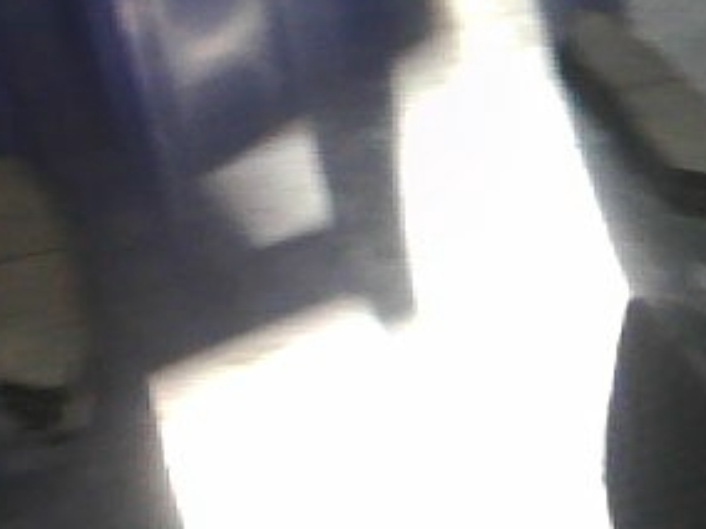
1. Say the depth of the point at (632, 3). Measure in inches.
Roughly 20.9 inches from the viewpoint.
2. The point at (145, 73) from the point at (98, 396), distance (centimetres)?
Close to 15.0 centimetres.
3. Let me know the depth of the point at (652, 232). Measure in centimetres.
About 43.9 centimetres.
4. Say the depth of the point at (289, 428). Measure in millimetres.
Roughly 370 millimetres.
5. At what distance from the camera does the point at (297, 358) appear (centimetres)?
The point at (297, 358) sits about 38.6 centimetres away.
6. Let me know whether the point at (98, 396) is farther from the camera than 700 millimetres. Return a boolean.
false
